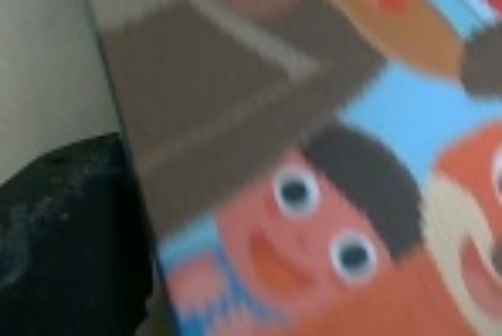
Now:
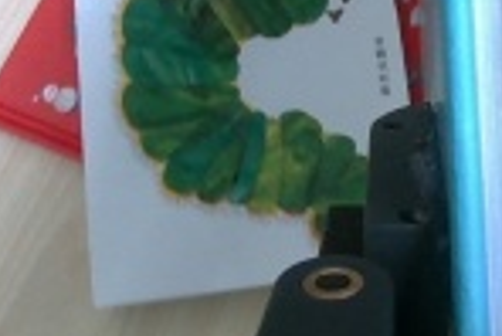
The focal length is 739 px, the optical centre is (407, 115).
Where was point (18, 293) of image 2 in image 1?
out of view
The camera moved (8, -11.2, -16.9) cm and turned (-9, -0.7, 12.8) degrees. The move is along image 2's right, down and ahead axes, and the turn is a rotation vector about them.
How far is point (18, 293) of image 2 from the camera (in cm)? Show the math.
In image 1: out of view, so can't triangulate
Depth by eye ≈ 28.5 cm
